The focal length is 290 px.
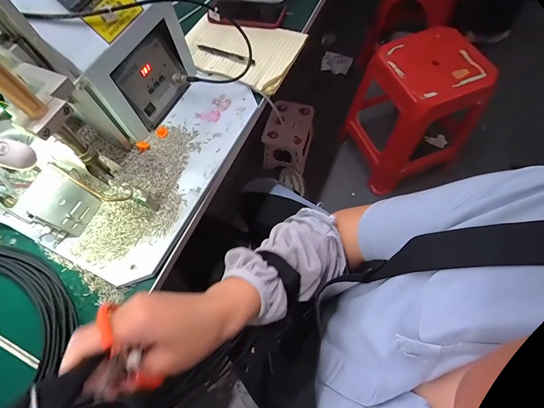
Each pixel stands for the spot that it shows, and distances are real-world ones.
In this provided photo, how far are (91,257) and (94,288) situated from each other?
0.043m

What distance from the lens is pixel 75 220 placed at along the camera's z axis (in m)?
0.421

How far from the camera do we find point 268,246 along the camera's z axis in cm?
34.0

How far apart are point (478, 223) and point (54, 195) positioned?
0.466m

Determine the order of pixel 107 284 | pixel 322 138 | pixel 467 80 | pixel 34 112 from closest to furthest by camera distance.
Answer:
pixel 34 112 → pixel 107 284 → pixel 467 80 → pixel 322 138

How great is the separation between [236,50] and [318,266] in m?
0.478

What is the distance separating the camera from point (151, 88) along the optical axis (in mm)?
494

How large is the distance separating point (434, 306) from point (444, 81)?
941 millimetres

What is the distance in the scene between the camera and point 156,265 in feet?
1.361

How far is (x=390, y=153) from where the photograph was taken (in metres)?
1.179

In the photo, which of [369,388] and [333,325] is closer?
[369,388]

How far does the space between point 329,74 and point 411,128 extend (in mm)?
676

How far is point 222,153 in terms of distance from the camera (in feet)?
1.577

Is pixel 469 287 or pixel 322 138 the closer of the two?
pixel 469 287

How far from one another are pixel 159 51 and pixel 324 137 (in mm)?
843

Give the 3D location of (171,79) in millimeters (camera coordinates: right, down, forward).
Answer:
(-177, -219, 519)

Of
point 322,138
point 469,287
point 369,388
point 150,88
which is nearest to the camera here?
point 469,287

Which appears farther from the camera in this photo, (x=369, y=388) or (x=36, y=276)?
(x=36, y=276)

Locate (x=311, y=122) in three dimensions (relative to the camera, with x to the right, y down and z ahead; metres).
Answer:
(0.163, -0.339, 1.222)

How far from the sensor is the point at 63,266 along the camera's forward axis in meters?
0.434

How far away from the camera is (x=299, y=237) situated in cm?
33.0

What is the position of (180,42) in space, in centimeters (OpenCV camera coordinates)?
(-15.6, -27.6, 50.1)

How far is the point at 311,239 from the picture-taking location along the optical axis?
1.104 feet
